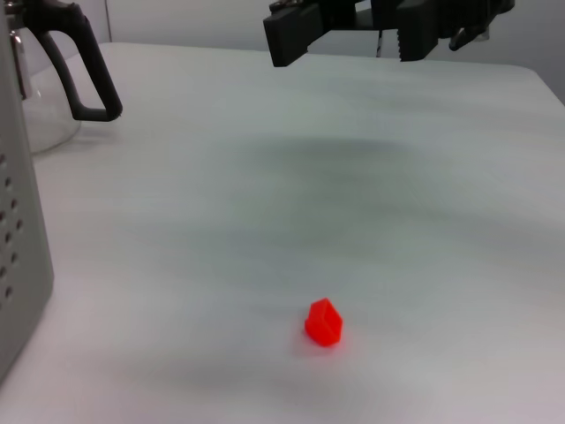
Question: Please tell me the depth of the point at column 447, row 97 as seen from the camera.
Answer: 57.9 centimeters.

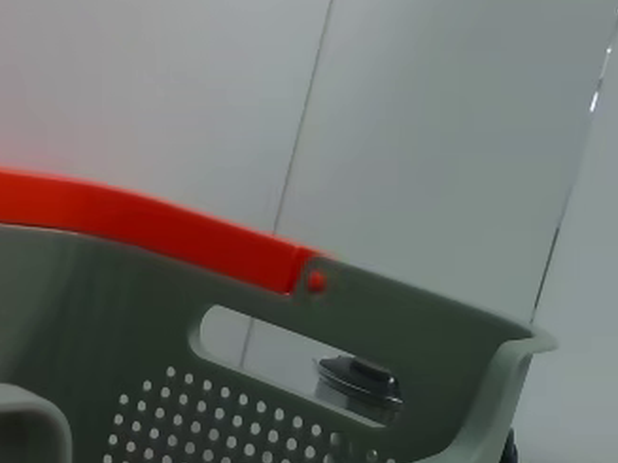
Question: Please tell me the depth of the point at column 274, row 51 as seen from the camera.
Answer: 65.3 centimeters.

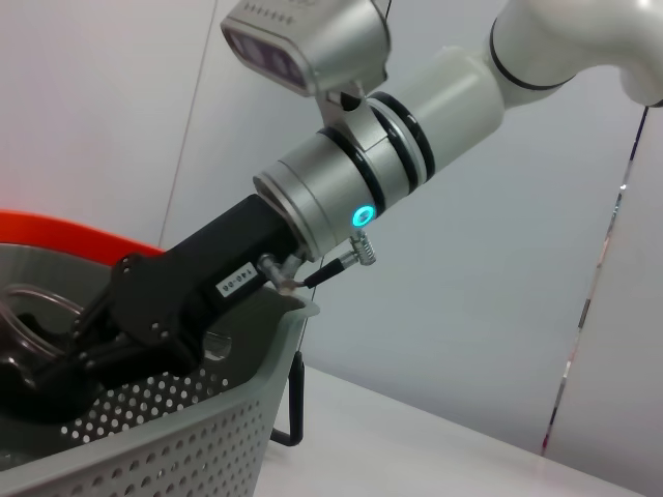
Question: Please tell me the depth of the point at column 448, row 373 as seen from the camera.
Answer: 93.8 centimeters.

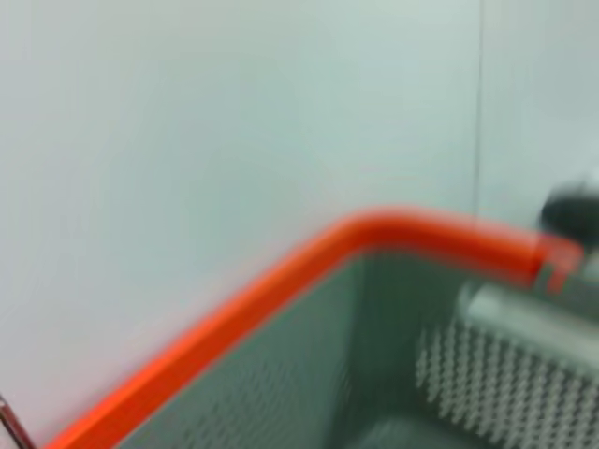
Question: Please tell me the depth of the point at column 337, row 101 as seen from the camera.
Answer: 34.7 centimeters.

